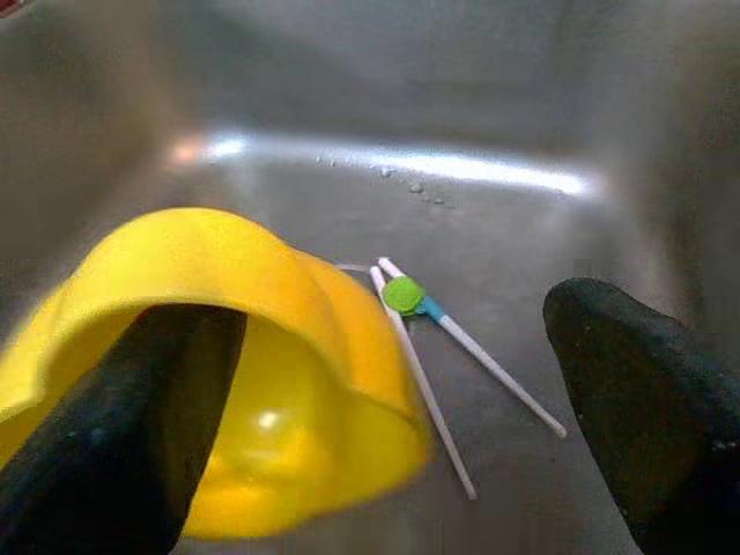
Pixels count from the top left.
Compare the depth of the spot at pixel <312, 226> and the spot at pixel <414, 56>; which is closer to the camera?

The spot at pixel <414, 56>

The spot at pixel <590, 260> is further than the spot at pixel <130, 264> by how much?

0.214 m

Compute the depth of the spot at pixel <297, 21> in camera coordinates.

0.288 m

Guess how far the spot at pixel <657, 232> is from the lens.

0.268 m

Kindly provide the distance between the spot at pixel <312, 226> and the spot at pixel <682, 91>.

0.231 m

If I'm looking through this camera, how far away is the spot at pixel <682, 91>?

0.236 m

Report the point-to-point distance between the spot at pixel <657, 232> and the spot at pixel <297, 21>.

0.253 m

